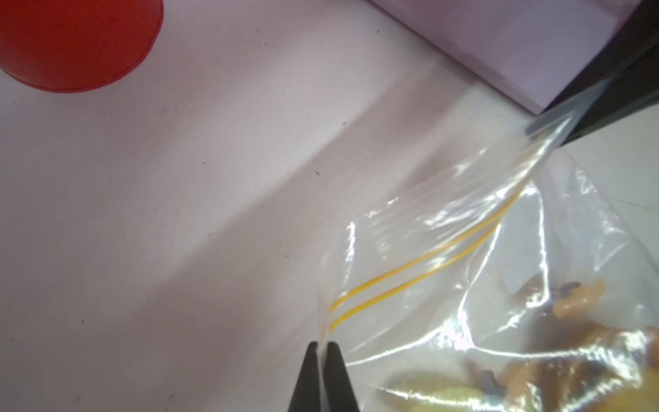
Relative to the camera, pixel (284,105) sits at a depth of one hundred sixty-six millimetres.
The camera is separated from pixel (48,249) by one hundred thirty-six millimetres.
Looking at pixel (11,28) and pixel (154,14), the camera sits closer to pixel (11,28).
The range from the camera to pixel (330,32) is one hundred eighty-one millimetres.
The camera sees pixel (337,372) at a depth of seventy-seven millimetres.
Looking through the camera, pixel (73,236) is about one hundred thirty-eight millimetres away.
